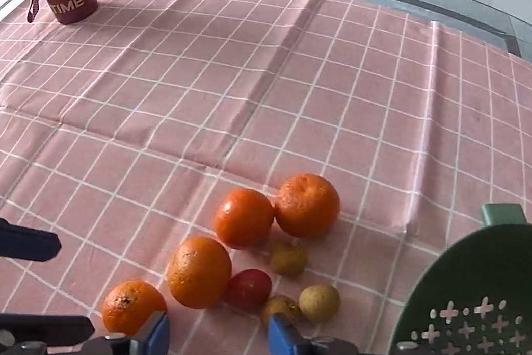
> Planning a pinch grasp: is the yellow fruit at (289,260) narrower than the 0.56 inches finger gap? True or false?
false
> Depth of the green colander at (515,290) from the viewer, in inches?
around 8.1 inches
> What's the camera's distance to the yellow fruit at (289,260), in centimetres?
around 24.9 centimetres
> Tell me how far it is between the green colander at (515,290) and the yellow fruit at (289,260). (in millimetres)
around 168 millimetres
